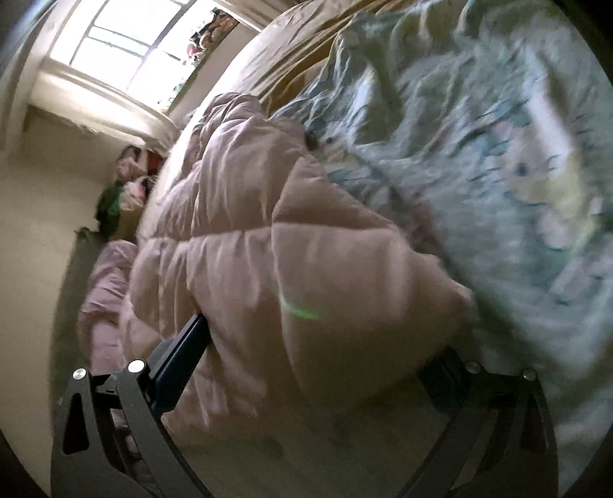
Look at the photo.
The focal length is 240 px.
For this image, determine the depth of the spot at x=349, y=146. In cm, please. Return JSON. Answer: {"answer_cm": 14.5}
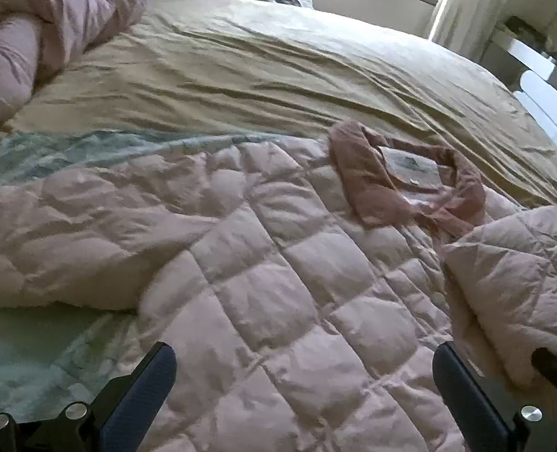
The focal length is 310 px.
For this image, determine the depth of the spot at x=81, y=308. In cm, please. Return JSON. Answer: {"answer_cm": 23.7}
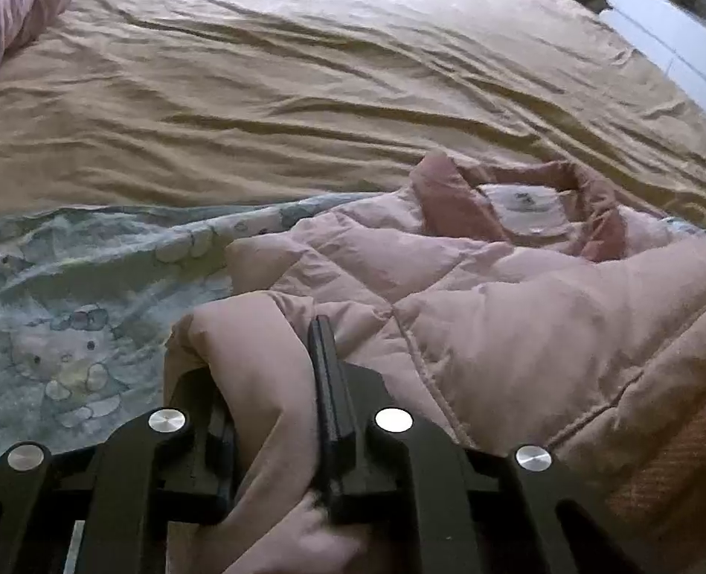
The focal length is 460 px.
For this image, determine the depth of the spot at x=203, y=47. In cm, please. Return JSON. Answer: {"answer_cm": 63.1}
